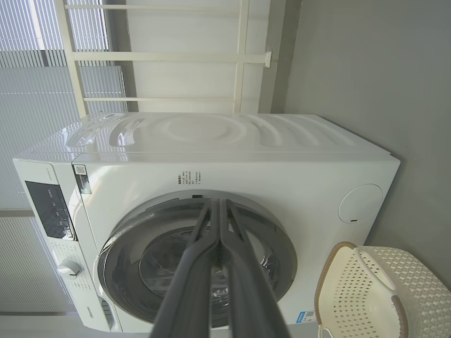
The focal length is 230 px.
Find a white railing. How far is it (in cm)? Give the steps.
Location: (240, 59)
Opposite edges: (66, 58), (270, 53)
Span in the image = sqrt((270 - 66)**2 + (58 - 53)**2) = 204 px
Real span ~ 86.3 cm
Depth = focal length * real span / span in the image = 230 * 86.3 / 204 = 97.3 cm
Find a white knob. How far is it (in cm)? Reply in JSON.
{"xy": [69, 269], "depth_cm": 48.5}
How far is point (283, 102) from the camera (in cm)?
111.1
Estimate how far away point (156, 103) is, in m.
1.122
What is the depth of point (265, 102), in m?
1.132
